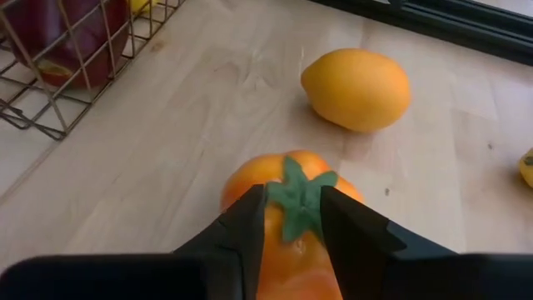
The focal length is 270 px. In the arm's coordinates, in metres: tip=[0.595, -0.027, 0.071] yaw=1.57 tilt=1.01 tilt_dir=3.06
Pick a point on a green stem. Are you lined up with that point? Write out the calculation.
Green stem: at (297, 200)
Spot straight below the gripper: (294, 198)
Error right in the image ~ 0.002 m
Error up in the image ~ 0.000 m
Image right, in the arm's axes = (cos(yaw), sin(yaw)) = (cos(1.57), sin(1.57)) = (0.001, 1.000)
Image up, in the arm's axes = (-sin(yaw), cos(yaw)) = (-1.000, 0.001)
Move = error right * image right + error up * image up = 0.002 * (0.001, 1.000) + 0.000 * (-1.000, 0.001) = (0.000, 0.002) m
Goal = tip + move = (0.595, -0.027) + (0.000, 0.002) = (0.595, -0.025) m
Distance to move = sqrt(0.000**2 + 0.002**2) = 0.002 m
Lined up (within 0.02 m)? 0.002 < 0.02, so yes
